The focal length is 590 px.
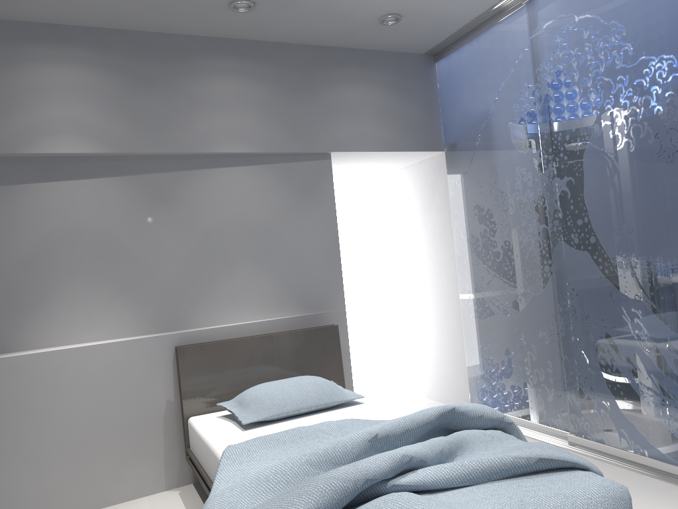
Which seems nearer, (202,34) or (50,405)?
(50,405)

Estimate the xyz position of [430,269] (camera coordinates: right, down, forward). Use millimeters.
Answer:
(755, 123, 4835)

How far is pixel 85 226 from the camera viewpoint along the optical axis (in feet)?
11.4

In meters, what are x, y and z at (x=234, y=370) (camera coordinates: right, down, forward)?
(-0.63, 0.70, 3.54)

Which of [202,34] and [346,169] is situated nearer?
[202,34]

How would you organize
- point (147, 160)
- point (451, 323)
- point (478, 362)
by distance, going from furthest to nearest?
point (451, 323) → point (478, 362) → point (147, 160)

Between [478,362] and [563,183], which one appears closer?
[563,183]

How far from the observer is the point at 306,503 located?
5.33 feet

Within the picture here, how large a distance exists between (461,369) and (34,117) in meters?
3.38

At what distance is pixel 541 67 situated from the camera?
11.4 ft

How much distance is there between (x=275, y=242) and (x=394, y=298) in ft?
6.08

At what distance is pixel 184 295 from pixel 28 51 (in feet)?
5.41

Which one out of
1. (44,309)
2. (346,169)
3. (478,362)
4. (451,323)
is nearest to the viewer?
(44,309)

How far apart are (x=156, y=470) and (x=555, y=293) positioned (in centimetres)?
257

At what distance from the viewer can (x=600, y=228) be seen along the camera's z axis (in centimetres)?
317

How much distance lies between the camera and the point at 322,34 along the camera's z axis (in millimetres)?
3909

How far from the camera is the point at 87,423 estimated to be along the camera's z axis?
3.23 meters

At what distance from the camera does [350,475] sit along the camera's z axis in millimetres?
1750

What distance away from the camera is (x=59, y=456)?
3.15 metres

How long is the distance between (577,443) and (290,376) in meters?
1.75

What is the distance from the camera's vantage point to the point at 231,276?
3.79 meters

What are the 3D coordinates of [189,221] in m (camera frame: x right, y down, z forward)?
(-0.94, -0.21, 3.71)

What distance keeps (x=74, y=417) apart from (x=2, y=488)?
46 centimetres
